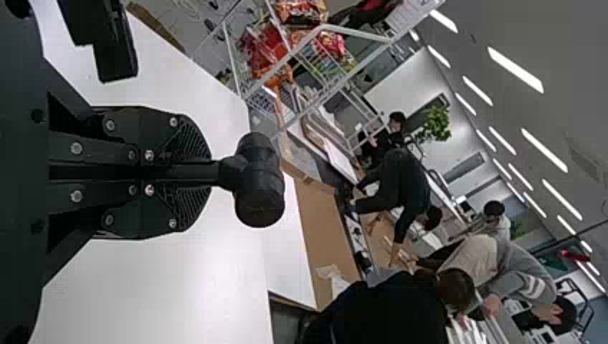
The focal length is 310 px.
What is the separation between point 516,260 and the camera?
2336mm

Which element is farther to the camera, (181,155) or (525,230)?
(525,230)

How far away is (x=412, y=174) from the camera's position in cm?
309.1

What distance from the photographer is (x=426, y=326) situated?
3.960 ft

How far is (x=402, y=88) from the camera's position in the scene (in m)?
7.37

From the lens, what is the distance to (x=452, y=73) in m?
7.18

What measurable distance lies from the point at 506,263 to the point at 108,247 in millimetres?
2700

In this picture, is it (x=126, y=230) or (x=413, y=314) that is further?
(x=413, y=314)

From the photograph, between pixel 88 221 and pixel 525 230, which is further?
pixel 525 230

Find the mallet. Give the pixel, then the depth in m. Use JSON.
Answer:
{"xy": [258, 179], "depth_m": 0.193}

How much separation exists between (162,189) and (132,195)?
0.067 ft

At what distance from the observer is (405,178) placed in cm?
310.5

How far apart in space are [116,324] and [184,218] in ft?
0.79

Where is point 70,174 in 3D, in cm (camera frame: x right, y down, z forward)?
(-9.5, 0.1, 12.3)

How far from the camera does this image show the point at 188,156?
7.59 inches

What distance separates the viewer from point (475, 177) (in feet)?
26.57

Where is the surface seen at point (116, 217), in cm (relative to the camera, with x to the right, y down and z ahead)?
(-9.4, 2.3, 15.2)

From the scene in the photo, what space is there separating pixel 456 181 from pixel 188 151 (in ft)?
29.13
